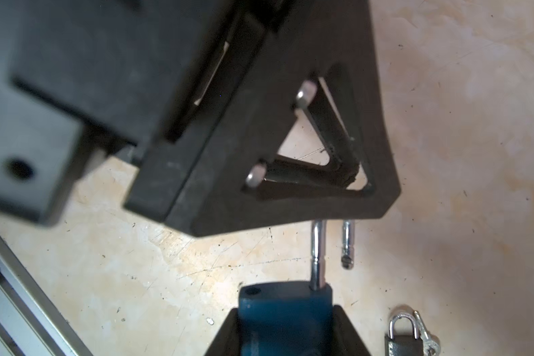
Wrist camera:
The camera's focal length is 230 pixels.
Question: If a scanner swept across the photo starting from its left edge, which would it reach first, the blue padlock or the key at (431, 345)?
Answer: the blue padlock

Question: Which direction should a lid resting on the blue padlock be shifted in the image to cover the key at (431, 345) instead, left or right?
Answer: right

